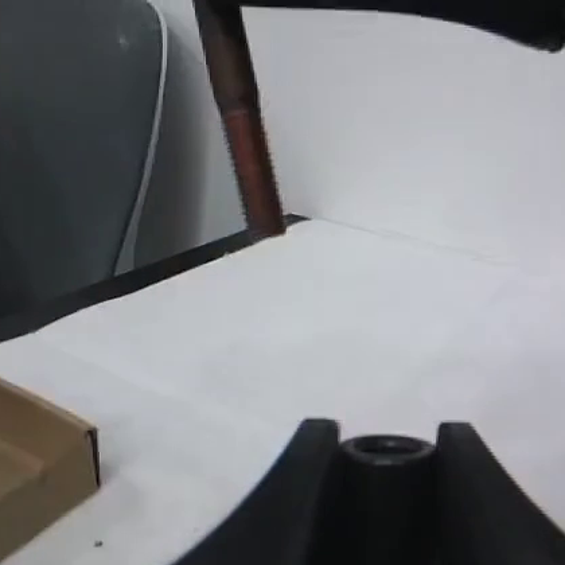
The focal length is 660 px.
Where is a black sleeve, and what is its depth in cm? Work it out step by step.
Position in the image: (385, 526)
Edge pixels: (334, 540), (435, 540)
Apparent size = 435 - 334 = 101 px
Real size ≈ 1.6 cm
Distance = focal length × real size / apparent size = 660 × 1.6 / 101 = 10.5 cm
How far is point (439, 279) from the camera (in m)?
0.69
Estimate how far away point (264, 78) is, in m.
0.82
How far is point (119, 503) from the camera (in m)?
0.38
